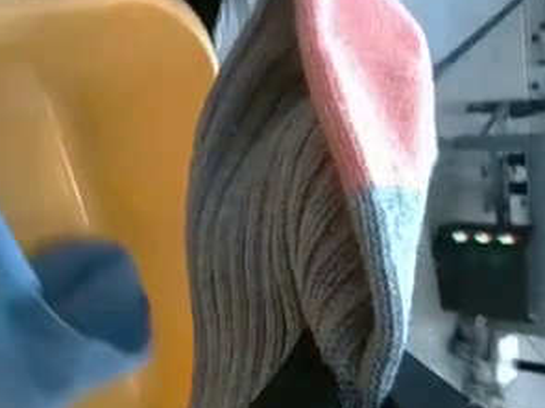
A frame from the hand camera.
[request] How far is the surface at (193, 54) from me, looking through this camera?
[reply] approximately 22.1 cm
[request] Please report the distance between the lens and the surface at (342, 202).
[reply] approximately 9.1 cm
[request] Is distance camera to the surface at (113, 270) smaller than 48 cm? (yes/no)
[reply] yes
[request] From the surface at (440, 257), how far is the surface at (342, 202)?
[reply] approximately 297.4 cm
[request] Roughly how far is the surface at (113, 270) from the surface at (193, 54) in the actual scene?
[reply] approximately 10.1 cm
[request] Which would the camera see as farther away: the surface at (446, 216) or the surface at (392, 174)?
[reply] the surface at (446, 216)
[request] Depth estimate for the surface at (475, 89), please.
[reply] approximately 307.6 cm
